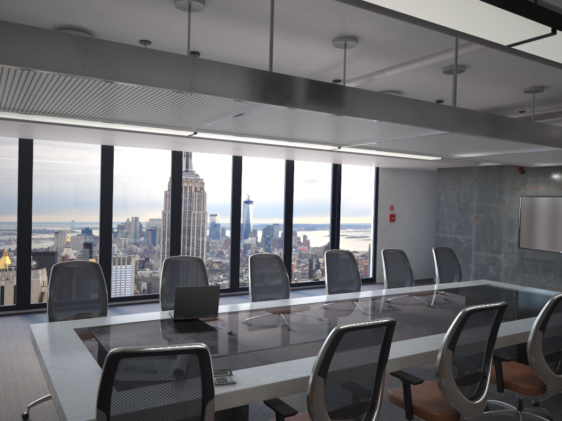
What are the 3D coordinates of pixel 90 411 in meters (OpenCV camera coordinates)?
(-0.87, 0.92, 2.22)

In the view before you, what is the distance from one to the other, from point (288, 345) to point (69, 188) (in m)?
5.41

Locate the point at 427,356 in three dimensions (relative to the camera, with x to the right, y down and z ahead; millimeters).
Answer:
(985, 978, 3266)

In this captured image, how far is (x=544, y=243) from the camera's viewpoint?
8274 millimetres

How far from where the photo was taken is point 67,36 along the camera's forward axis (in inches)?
88.7

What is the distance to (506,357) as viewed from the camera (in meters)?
3.54

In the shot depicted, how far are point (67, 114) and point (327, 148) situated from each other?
11.8 ft

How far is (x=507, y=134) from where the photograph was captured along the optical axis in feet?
13.3

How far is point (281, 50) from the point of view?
17.0 ft

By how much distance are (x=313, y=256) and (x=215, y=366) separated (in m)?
7.12

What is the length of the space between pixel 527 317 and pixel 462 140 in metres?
1.70

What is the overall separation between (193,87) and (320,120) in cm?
115

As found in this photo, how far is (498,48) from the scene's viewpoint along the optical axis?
10.7 feet

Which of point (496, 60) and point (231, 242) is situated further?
point (231, 242)

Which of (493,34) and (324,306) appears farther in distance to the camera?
(324,306)

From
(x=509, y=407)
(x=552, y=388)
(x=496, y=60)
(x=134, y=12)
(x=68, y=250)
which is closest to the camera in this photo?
(x=552, y=388)

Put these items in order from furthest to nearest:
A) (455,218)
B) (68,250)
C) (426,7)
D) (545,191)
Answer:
(455,218), (545,191), (68,250), (426,7)

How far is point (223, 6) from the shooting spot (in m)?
4.06

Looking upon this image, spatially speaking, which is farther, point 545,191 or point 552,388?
point 545,191

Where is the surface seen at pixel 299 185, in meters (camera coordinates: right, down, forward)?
(0.38, -0.50, 9.69)

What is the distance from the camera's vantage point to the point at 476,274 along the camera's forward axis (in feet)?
31.3

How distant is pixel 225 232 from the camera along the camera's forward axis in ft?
29.1

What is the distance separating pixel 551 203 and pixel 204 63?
7476 mm
